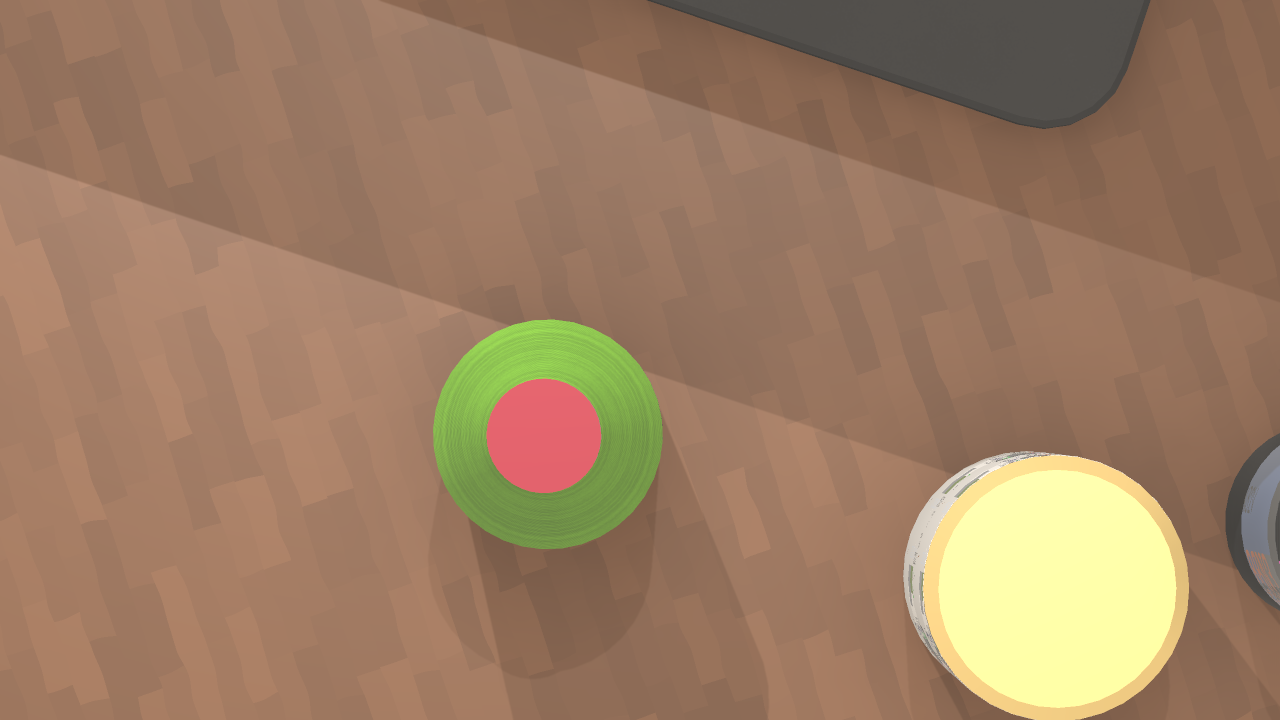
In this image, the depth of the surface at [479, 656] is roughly 4.8 feet.
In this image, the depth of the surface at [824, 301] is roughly 4.8 feet.
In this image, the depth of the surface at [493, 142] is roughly 4.8 feet.
